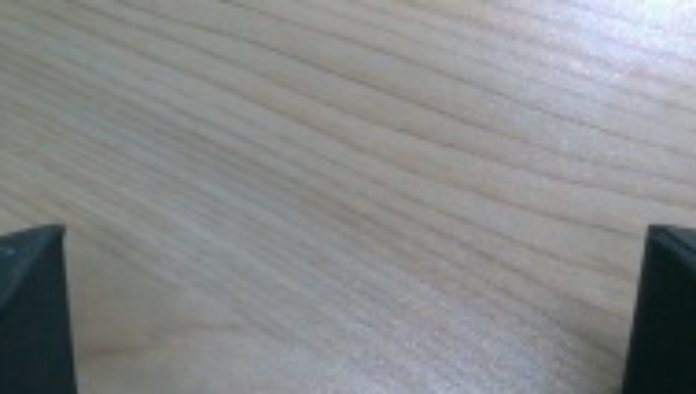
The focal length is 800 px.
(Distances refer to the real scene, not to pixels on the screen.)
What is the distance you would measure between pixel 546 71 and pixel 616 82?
1.1 centimetres

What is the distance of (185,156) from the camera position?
0.12 meters

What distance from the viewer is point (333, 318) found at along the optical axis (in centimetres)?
11.0

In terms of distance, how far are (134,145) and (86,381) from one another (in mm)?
38

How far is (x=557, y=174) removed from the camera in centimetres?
12.5

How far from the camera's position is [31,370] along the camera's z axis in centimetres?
7.8

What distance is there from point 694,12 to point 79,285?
0.369 ft

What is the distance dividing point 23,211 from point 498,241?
7.0 centimetres

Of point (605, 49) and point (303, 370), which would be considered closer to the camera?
point (303, 370)

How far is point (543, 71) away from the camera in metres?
0.14

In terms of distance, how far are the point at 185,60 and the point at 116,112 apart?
0.049 feet

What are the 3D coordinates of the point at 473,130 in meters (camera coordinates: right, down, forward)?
(0.019, -0.010, 0.128)

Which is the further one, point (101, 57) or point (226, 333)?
point (101, 57)

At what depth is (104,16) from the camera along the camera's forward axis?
0.14 m

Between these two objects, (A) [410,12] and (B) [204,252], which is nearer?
(B) [204,252]

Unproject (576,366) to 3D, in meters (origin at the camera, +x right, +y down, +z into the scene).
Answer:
(0.030, 0.023, 0.109)

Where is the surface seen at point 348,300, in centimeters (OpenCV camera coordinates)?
(0.0, 1.4, 11.2)

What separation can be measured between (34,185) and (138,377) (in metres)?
0.04

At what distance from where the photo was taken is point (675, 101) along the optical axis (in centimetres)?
13.4

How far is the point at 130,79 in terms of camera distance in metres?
0.13

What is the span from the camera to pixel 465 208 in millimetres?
121
